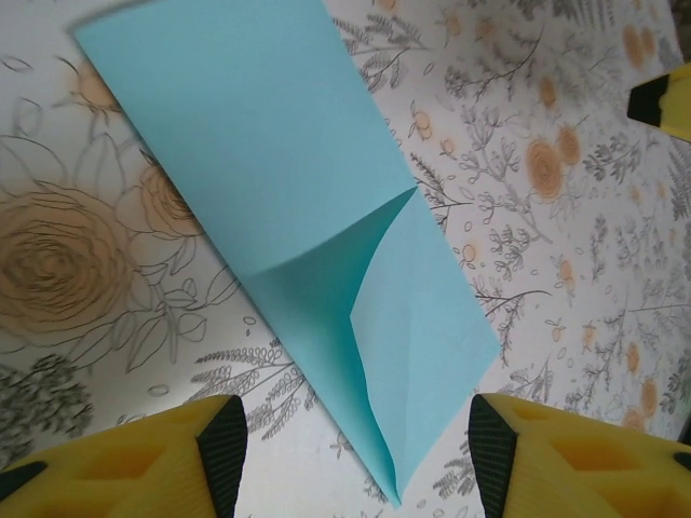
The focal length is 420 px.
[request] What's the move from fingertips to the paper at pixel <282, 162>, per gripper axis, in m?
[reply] 0.027m left / 0.036m up / 0.088m forward
